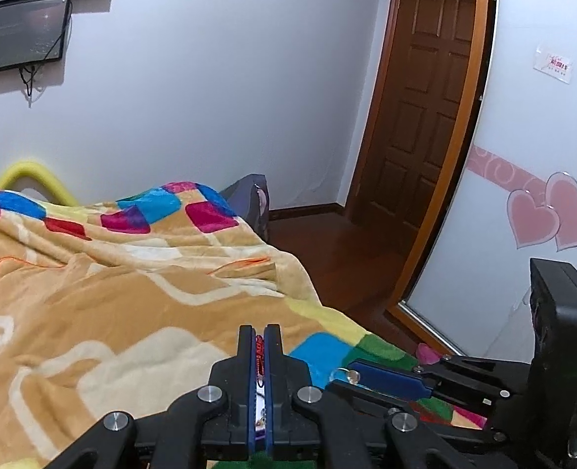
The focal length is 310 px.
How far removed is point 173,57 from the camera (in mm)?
1154

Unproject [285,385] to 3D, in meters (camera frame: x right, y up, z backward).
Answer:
(0.000, -0.046, -0.085)

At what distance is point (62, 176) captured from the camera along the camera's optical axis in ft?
3.53

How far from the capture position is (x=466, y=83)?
891 millimetres

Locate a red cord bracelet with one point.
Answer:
(260, 349)

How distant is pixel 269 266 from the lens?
60.2 centimetres

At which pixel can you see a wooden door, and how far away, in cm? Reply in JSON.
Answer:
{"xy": [423, 103], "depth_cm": 166.9}

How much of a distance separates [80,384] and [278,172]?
5.764 feet

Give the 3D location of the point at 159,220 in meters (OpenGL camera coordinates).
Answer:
(-0.316, 0.038, -0.706)

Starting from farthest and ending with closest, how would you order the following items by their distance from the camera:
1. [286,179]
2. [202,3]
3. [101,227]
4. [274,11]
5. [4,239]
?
[286,179] → [274,11] → [202,3] → [101,227] → [4,239]

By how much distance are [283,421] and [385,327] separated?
140.4 centimetres

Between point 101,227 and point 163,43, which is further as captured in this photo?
point 163,43

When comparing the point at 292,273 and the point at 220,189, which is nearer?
the point at 292,273

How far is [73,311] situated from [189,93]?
1.29m

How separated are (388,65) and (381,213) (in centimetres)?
105.9

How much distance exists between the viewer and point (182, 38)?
113.1 centimetres

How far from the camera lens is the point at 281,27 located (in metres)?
1.39

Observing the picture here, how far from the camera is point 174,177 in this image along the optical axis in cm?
146.7

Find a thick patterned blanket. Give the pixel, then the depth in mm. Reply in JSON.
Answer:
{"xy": [87, 310], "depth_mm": 302}

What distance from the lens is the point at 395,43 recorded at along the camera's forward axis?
169.8 centimetres
